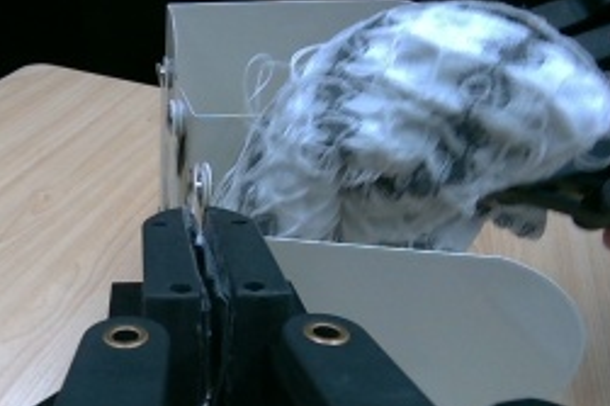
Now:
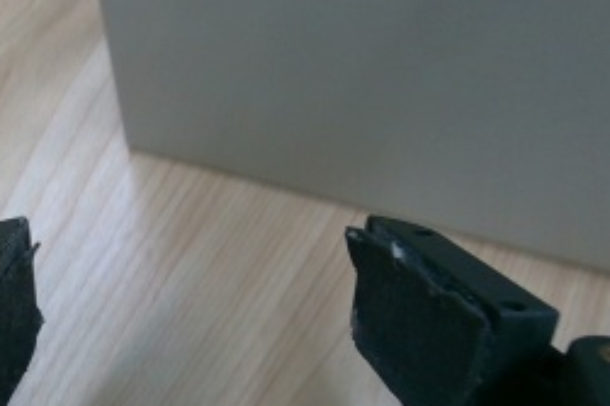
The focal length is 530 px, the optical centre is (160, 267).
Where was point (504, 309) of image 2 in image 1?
on the gripper
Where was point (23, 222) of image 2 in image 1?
on the gripper
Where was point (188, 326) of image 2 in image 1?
out of view
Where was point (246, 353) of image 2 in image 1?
out of view
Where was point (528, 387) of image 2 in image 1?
on the gripper
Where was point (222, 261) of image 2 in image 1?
out of view
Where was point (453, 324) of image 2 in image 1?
on the gripper
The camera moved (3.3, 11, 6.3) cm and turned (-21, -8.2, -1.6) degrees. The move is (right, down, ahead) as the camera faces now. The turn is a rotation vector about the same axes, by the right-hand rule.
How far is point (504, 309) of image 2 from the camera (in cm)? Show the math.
Match in image 1: it moves with the camera, so can't triangulate
Depth by eye ≈ 7.1 cm
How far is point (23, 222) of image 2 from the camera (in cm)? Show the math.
Match in image 1: it moves with the camera, so can't triangulate
Depth by eye ≈ 10.0 cm
